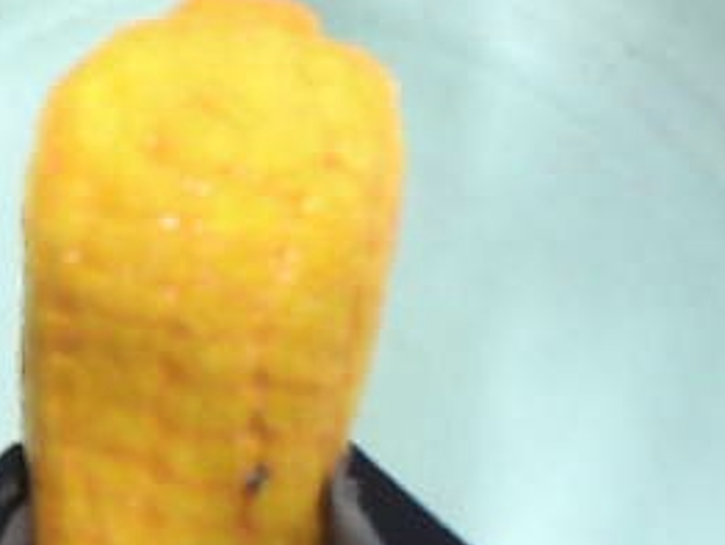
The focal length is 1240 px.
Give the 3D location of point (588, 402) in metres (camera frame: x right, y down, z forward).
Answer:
(0.032, 0.019, 0.187)

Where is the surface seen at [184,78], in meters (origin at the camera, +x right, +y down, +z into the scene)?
(-0.016, -0.018, 0.112)

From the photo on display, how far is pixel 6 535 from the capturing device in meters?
0.106

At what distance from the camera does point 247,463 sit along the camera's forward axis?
11.1 cm

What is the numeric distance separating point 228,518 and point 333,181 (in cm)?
3.2

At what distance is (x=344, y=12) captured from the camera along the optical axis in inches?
7.01

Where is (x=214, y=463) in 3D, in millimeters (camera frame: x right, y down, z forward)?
(-13, 17, 110)

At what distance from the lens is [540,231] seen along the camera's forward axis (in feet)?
0.607

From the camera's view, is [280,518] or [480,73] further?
[480,73]

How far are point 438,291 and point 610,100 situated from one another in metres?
0.036

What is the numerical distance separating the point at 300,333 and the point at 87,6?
0.081 metres

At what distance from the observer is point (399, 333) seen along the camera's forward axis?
18.3 centimetres

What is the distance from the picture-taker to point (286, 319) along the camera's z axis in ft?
0.359

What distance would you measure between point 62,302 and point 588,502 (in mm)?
102

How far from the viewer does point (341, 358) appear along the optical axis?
11.6 centimetres

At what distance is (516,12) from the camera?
0.587 ft

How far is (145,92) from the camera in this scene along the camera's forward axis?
0.363ft

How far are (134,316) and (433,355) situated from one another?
0.271 feet

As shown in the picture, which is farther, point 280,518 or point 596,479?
point 596,479

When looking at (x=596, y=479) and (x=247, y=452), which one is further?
(x=596, y=479)
